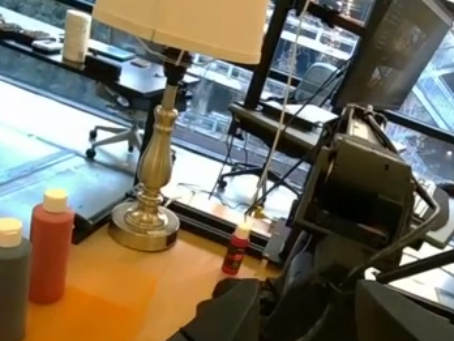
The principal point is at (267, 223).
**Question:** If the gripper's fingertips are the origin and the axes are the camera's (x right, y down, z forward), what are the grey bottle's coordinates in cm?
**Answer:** (-29.0, 0.6, 33.6)

